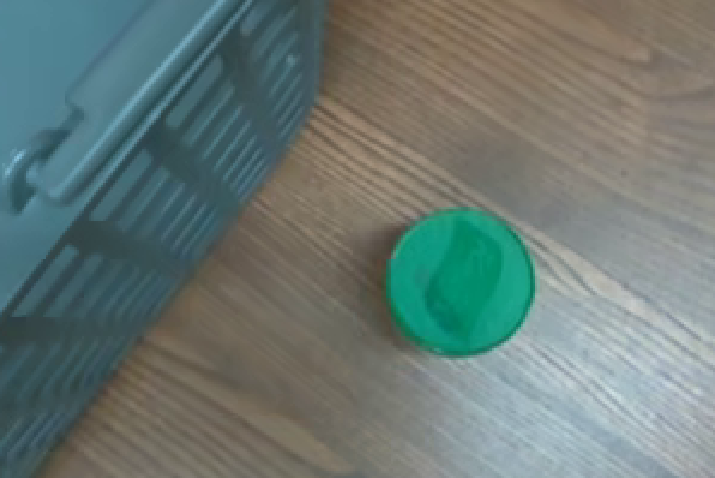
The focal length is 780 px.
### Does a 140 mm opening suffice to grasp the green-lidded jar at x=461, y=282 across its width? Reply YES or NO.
YES

